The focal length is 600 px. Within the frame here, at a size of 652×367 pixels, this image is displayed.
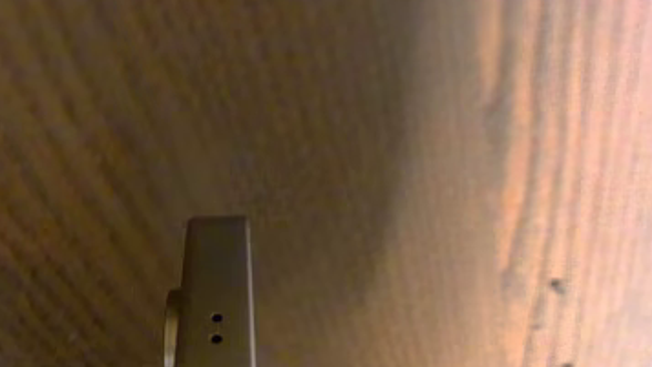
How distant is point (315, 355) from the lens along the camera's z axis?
137 millimetres

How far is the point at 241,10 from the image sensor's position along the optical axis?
0.090 metres

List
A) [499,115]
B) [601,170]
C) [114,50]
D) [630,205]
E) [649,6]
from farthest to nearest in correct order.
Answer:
[630,205], [601,170], [649,6], [499,115], [114,50]

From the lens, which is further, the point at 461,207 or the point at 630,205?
the point at 630,205

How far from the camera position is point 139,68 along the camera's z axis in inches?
3.22

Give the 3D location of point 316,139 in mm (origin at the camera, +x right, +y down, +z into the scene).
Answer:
(-2, -8, 111)

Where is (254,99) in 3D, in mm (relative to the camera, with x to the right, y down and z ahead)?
(-12, -14, 98)

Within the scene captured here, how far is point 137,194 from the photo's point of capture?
0.089 metres

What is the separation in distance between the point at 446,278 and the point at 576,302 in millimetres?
92

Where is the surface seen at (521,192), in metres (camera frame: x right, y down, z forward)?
(0.052, 0.003, 0.170)

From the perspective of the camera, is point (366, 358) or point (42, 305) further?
point (366, 358)

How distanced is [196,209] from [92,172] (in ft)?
0.067

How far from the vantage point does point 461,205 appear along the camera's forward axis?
152 mm

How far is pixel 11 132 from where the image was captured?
73 mm

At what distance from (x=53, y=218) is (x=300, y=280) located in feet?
0.184

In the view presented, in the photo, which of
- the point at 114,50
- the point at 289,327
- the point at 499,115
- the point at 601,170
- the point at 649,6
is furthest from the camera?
the point at 601,170

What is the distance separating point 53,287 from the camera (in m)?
0.085

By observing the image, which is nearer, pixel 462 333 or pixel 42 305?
pixel 42 305

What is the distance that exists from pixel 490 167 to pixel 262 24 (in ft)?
0.267

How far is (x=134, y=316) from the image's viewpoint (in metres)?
0.098

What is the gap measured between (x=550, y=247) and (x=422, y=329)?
0.187 ft

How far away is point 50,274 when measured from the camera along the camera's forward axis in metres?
0.084

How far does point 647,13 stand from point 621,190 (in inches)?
2.48
